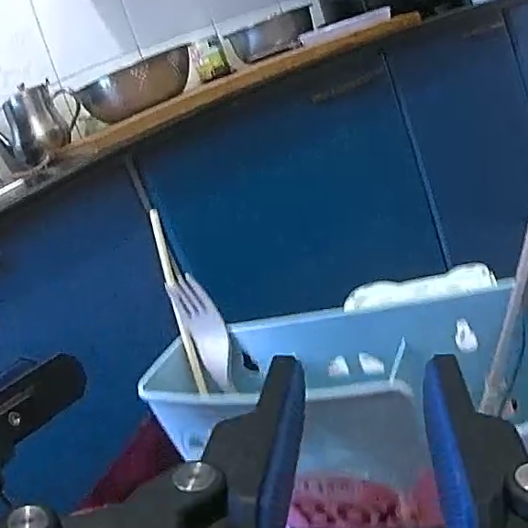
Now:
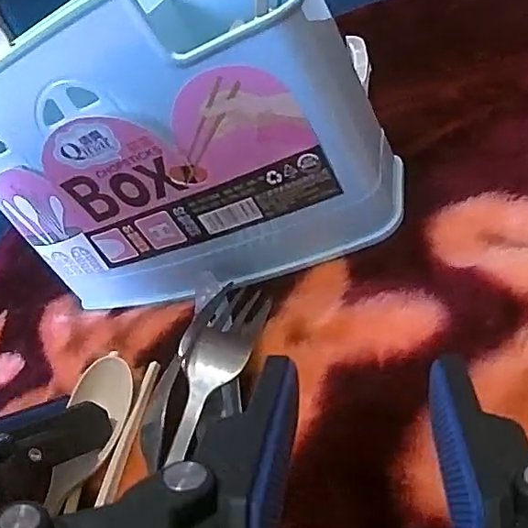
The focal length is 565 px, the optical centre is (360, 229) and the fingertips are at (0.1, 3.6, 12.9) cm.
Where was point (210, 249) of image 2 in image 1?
out of view
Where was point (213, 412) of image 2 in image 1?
out of view
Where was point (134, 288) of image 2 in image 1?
out of view
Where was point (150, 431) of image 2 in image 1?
out of view
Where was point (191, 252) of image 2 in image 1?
out of view
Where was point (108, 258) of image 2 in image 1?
out of view
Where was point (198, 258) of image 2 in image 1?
out of view
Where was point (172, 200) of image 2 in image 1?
[390, 527]
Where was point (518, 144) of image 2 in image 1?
out of view
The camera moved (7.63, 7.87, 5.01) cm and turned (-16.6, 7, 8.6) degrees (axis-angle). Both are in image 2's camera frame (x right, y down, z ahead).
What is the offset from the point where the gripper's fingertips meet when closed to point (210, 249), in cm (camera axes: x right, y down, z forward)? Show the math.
Same point in image 1: out of view, so can't triangulate
Depth by eye ≈ 24.2 cm
Right of the camera ≈ -6.6 cm
Down from the camera ≈ 0.9 cm
Offset = (right, down, depth) - fingertips = (-6.6, 0.9, 24.2) - (0.1, 3.6, 12.9) = (-6.7, -2.7, 11.3) cm
Between the fingers? no
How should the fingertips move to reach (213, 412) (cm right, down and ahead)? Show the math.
Same point in image 1: out of view, so can't triangulate
Depth by eye ≈ 18.2 cm
Right of the camera ≈ -5.1 cm
Down from the camera ≈ 6.2 cm
Offset = (right, down, depth) - fingertips = (-5.1, 6.2, 18.2) - (0.1, 3.6, 12.9) = (-5.2, 2.6, 5.3) cm
Between the fingers? no
